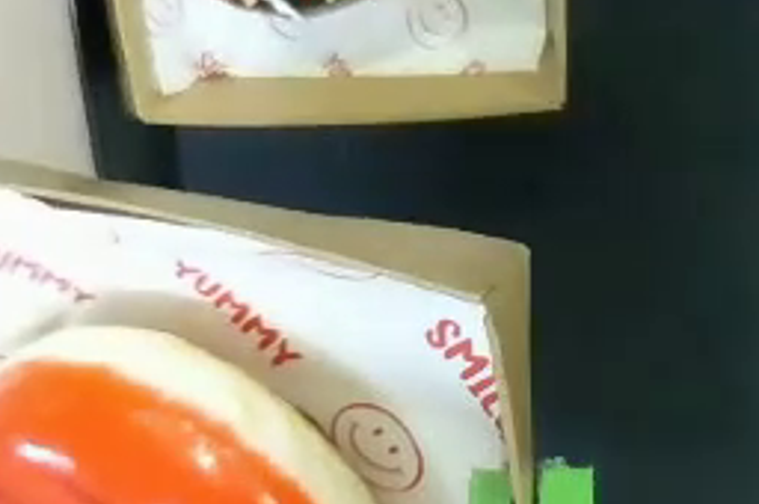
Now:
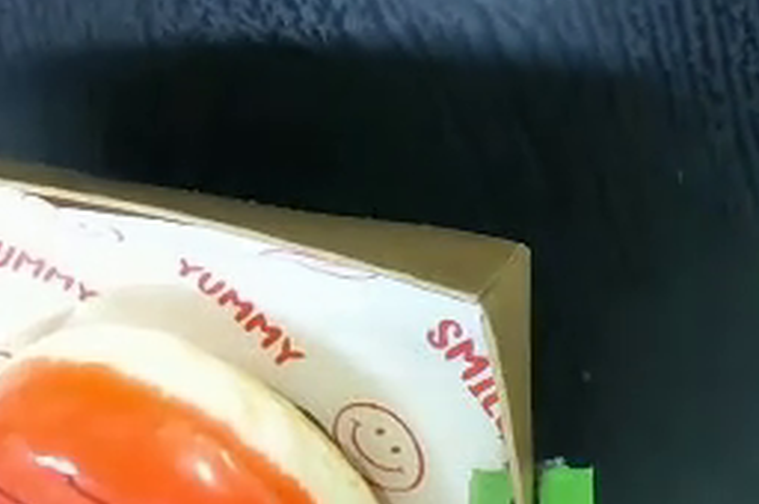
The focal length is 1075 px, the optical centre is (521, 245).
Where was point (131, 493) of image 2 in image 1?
moved
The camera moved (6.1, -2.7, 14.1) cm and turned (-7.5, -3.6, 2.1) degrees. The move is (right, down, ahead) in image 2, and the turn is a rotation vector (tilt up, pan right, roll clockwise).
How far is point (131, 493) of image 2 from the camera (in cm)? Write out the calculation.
Same point in image 1: it moved, so can't triangulate
Depth by eye ~ 15.2 cm
